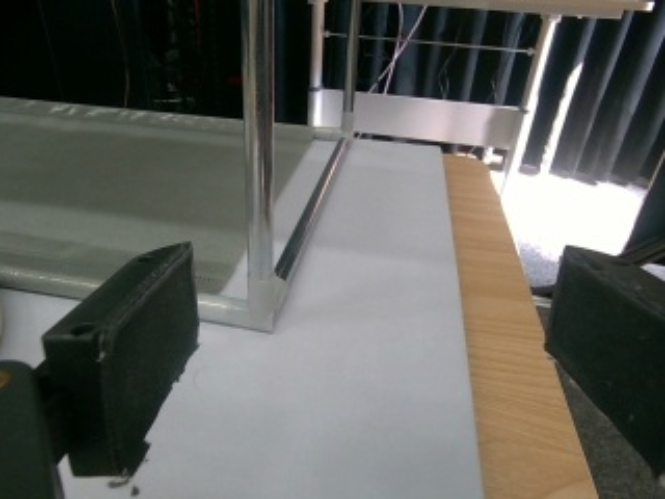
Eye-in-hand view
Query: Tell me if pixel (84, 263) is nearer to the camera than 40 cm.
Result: Yes.
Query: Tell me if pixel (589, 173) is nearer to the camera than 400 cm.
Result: Yes.
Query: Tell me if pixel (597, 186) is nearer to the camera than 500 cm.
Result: Yes.
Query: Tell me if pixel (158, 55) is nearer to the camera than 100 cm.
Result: No.
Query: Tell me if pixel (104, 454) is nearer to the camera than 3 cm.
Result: No.
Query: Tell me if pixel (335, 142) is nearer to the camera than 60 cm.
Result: Yes.
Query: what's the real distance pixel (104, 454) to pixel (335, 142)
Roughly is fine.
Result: 36 cm.
